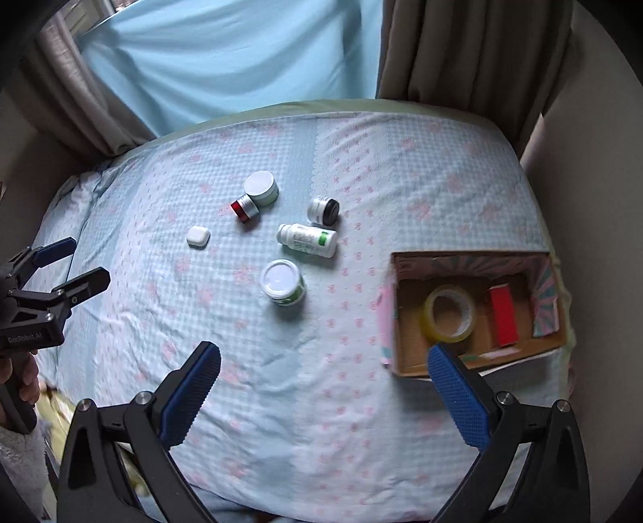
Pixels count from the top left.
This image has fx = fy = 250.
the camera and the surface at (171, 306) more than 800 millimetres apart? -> no
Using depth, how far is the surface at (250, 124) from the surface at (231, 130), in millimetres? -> Around 61 millimetres, point to point.
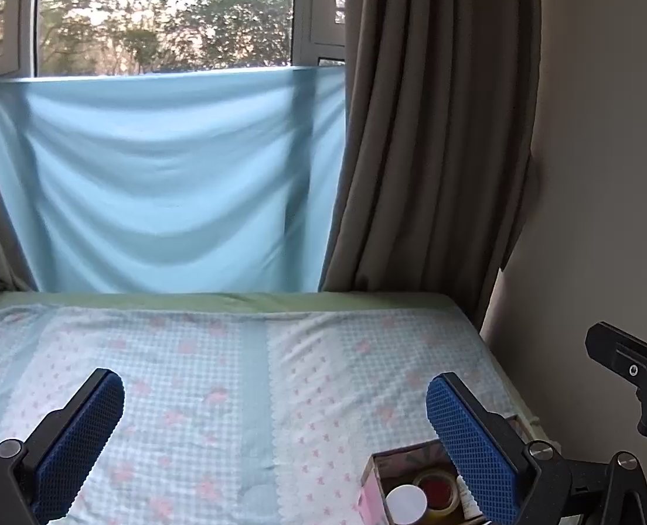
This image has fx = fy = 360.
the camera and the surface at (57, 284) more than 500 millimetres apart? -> yes
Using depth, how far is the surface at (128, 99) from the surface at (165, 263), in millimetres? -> Around 518 millimetres, point to point.
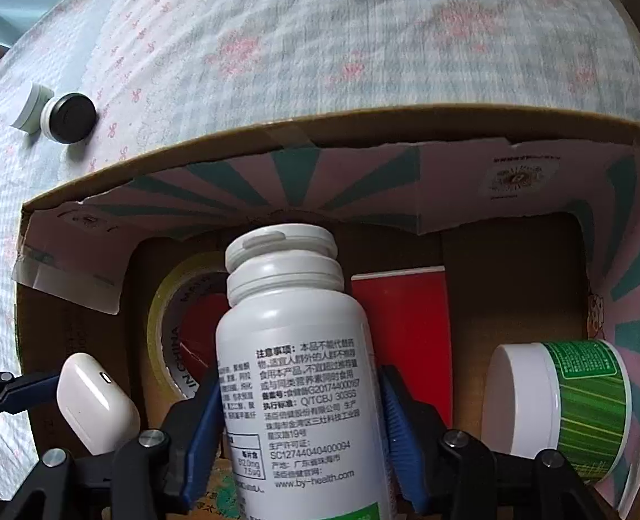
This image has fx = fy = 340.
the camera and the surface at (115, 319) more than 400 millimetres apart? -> no
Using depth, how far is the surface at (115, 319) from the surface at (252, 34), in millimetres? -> Around 233 millimetres, point to point.
